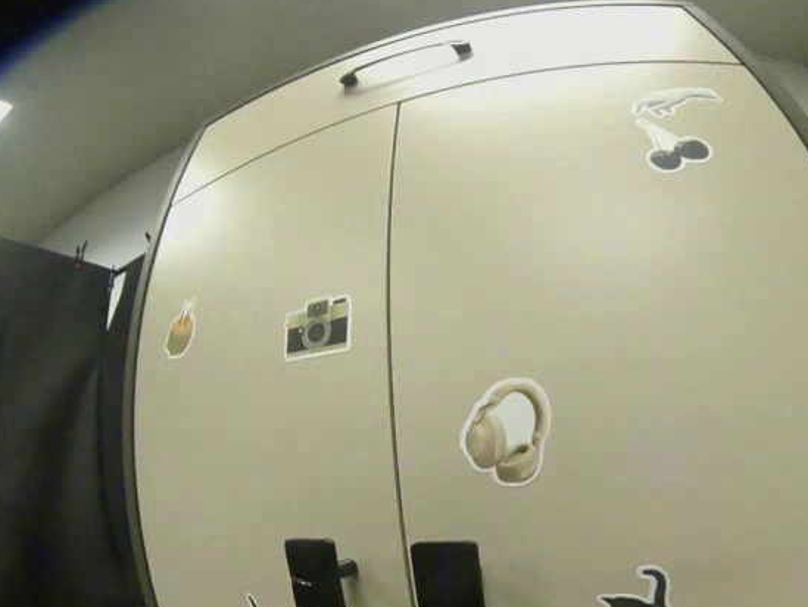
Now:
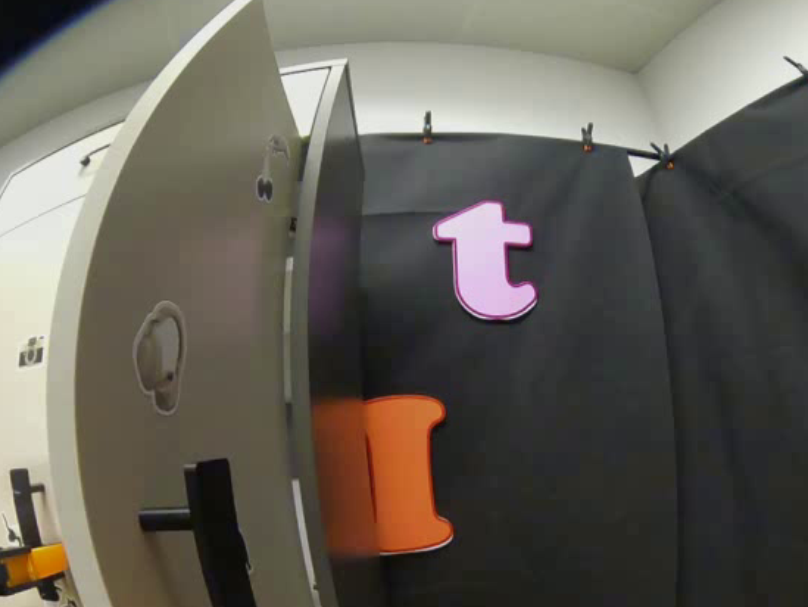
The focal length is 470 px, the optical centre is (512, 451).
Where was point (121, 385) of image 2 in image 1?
moved
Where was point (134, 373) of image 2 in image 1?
moved
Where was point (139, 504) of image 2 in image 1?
moved
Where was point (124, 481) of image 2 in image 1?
moved
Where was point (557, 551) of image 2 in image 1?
out of view
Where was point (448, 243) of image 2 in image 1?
hidden
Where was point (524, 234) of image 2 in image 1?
out of view
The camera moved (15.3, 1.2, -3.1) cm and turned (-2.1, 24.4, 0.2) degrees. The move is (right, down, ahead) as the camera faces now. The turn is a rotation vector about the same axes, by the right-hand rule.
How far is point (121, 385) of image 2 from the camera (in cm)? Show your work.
Same point in image 1: it moved, so can't triangulate
Estimated depth: about 10.8 cm
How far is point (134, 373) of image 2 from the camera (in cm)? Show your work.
Same point in image 1: it moved, so can't triangulate
Estimated depth: about 11.7 cm
